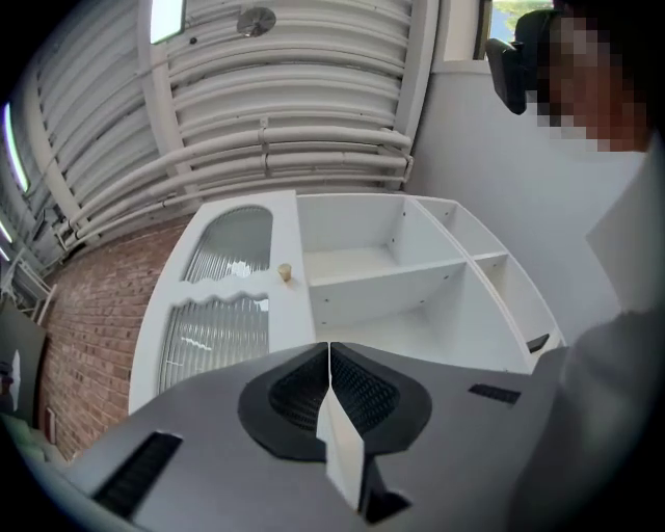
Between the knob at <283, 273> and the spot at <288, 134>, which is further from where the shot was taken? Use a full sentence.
Comparing how far the spot at <288, 134> and the knob at <283, 273> are from the camera, the farther is the spot at <288, 134>.
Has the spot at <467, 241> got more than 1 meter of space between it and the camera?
no
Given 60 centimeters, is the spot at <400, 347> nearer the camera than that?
yes
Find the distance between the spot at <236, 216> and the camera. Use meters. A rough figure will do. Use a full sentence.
The distance between the lens and the spot at <236, 216> is 0.35 meters.
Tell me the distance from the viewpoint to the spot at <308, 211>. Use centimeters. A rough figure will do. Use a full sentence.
The spot at <308, 211> lies at roughly 49 centimeters from the camera.
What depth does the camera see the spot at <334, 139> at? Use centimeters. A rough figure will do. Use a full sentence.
Seen from the camera, the spot at <334, 139> lies at a depth of 80 centimeters.
